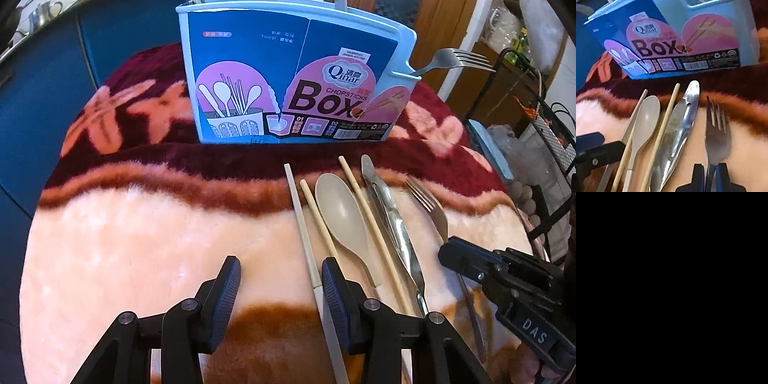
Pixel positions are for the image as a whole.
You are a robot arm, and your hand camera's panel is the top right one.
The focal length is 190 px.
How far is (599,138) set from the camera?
8.33 inches

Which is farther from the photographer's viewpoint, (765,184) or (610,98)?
(610,98)

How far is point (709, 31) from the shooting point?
169 mm

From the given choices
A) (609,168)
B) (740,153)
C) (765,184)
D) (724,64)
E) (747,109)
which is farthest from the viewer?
(724,64)

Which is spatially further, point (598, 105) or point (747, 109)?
point (598, 105)

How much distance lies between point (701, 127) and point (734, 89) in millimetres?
46

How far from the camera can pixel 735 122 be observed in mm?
142

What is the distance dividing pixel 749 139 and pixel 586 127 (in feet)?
0.735

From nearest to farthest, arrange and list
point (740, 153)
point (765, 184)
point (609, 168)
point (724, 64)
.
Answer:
point (765, 184), point (740, 153), point (609, 168), point (724, 64)

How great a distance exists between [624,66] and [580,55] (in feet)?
1.800

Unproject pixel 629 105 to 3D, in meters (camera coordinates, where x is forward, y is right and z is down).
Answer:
(0.231, -0.051, 0.010)

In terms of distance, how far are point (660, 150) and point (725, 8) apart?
13.2 centimetres

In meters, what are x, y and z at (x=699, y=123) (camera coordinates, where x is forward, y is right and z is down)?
(0.158, 0.023, 0.023)

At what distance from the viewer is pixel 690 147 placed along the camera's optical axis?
14.6 cm

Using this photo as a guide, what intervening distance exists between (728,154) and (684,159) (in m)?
0.035

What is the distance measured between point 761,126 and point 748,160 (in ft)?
0.092

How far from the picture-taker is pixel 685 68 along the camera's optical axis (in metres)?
0.215

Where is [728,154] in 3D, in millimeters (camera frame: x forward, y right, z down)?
(125, 38, 40)

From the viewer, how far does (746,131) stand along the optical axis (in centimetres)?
13.1

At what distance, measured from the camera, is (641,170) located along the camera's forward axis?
0.507ft

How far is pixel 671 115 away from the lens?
17.9 centimetres

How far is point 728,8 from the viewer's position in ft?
0.494

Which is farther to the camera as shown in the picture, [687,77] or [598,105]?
[598,105]
